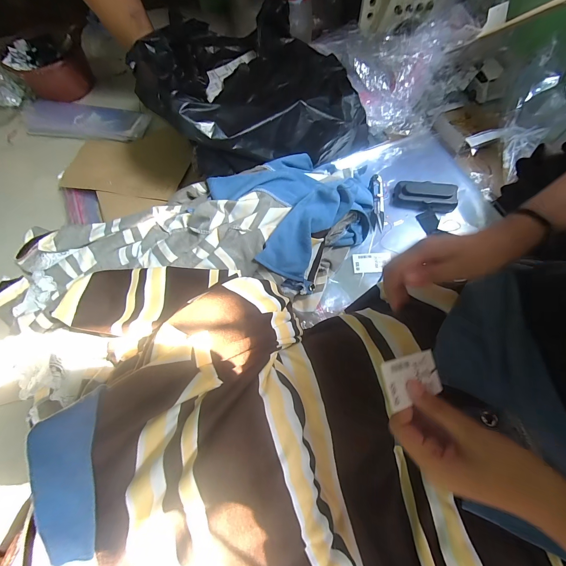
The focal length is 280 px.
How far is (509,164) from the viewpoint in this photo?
1.651ft

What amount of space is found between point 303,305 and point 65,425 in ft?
1.072

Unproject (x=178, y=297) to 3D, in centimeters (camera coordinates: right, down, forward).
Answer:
(-15.0, 2.1, 39.5)

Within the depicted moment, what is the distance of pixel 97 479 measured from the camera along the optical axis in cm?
21.2

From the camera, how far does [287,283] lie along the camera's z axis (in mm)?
445

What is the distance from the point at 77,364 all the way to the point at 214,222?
11.52 inches

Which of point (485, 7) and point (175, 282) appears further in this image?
point (485, 7)

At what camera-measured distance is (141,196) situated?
0.549 meters

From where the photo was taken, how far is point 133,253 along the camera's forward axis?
17.64 inches

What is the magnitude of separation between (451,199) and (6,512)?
837 mm

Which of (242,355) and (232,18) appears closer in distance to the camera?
(242,355)

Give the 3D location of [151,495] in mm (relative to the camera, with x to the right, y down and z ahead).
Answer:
(-97, 157, 205)

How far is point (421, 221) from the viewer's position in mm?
514

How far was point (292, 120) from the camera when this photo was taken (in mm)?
450

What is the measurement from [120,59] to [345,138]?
0.631 m

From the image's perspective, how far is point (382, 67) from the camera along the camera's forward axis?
558mm

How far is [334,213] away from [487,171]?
14.33 inches

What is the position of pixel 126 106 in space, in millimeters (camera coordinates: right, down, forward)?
(-376, -424, 662)

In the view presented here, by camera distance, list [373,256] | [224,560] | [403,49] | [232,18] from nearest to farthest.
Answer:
[224,560], [373,256], [403,49], [232,18]

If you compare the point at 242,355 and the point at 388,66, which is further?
the point at 388,66

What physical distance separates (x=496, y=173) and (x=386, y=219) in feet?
0.852

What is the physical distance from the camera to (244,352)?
0.803ft

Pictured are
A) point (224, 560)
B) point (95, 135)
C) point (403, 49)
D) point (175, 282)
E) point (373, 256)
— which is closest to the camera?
point (224, 560)
